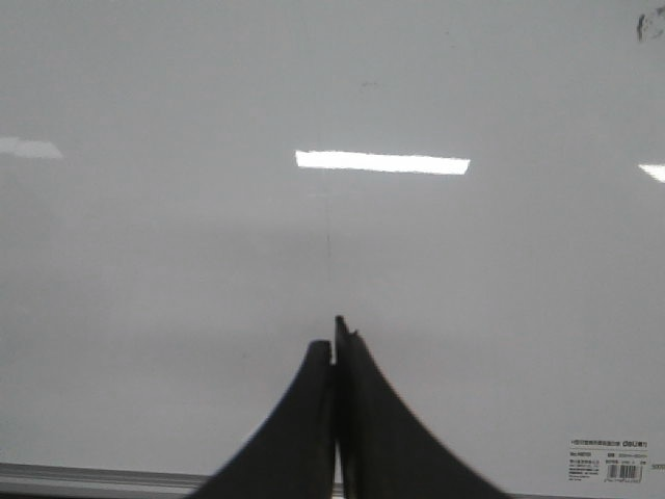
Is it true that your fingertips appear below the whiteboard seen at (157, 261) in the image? Yes.
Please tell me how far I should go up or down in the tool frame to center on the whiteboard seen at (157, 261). 5.5cm down.
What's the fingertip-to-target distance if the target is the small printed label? 29.4cm.
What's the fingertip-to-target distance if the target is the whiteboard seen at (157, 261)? 23.1cm.
